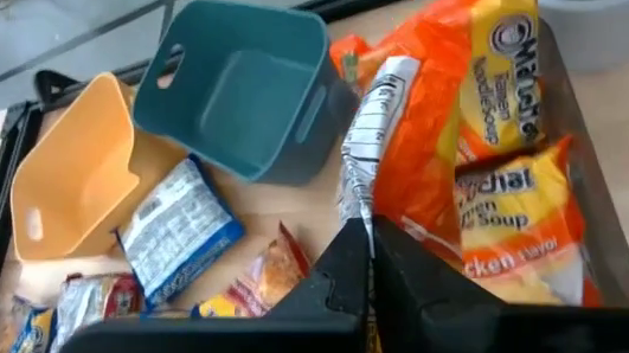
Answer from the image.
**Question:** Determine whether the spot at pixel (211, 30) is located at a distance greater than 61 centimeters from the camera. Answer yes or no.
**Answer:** no

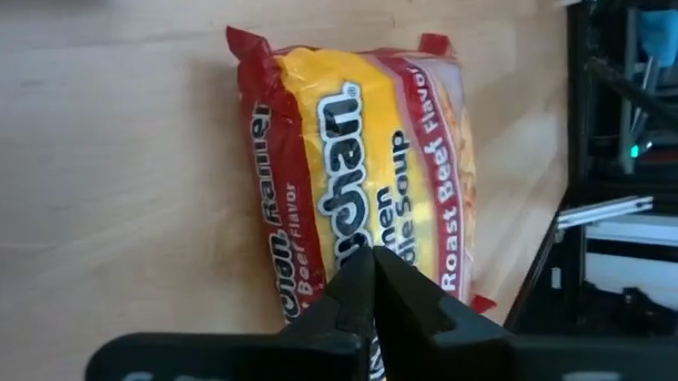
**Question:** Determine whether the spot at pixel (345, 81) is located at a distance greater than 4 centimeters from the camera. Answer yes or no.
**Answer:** yes

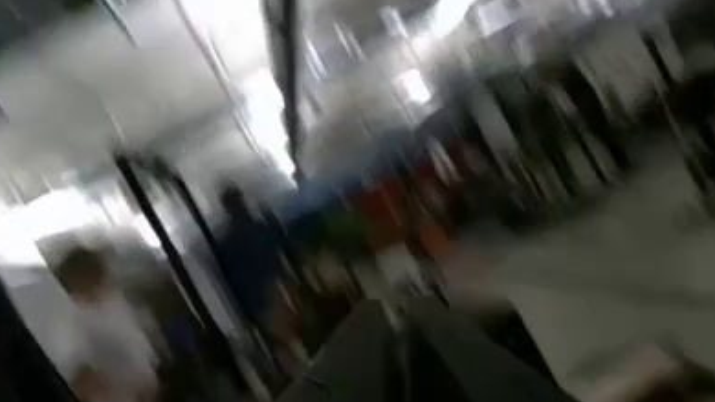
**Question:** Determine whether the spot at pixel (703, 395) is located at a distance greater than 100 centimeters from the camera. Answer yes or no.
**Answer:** no

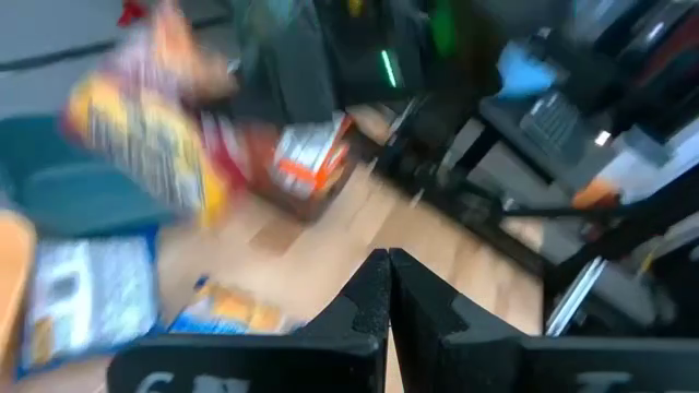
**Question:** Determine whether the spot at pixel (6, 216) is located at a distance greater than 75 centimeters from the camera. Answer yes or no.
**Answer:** no

